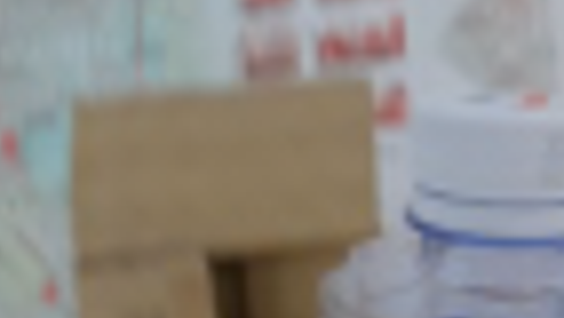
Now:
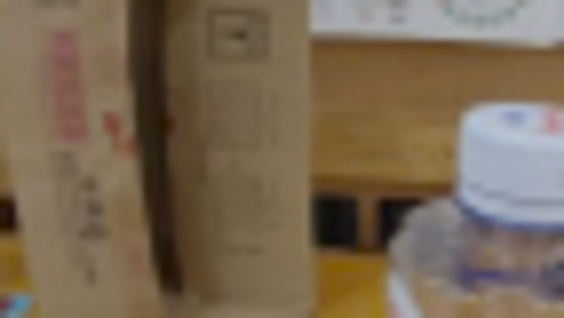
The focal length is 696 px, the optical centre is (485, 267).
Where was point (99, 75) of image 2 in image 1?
out of view
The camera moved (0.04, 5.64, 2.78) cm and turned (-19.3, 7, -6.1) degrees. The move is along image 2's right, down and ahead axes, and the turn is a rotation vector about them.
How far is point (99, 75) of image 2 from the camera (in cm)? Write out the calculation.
In image 1: out of view, so can't triangulate
Depth ≈ 37.3 cm
